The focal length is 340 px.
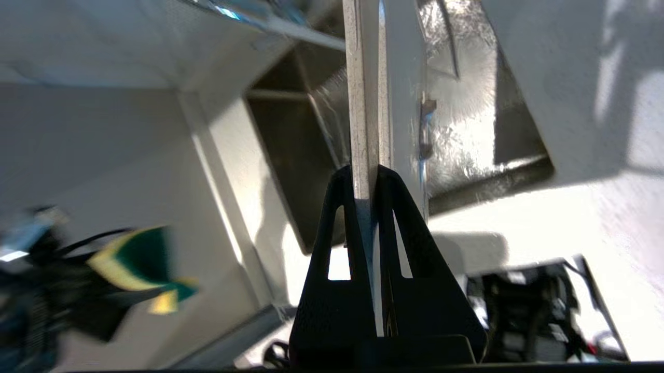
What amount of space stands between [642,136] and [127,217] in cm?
85.3

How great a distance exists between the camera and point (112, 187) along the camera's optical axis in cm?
70.4

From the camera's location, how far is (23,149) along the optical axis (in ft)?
1.994

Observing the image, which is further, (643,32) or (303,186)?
(303,186)

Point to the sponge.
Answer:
(136,260)

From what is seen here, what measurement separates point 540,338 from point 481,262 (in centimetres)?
83.7

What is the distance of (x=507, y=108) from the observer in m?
0.616

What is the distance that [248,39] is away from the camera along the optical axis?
74.2cm

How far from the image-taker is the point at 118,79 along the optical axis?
74.9cm

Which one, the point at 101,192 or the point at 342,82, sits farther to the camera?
the point at 342,82

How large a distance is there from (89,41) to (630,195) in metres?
0.850

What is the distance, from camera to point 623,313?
386 millimetres

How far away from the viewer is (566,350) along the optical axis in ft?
3.373

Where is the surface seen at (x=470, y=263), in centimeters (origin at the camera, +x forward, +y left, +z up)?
(49.6, -20.2, -11.1)

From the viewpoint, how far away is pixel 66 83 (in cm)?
69.2

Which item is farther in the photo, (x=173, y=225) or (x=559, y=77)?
(x=173, y=225)

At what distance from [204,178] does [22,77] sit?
402 mm

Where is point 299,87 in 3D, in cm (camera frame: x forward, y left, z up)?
(85.5, 8.9, 25.8)
